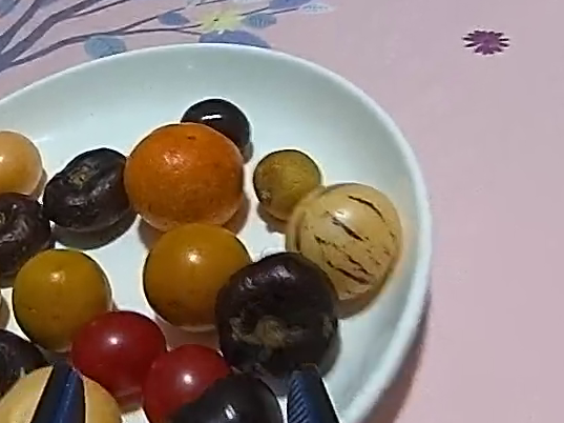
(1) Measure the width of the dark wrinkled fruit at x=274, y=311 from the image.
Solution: 3.6cm
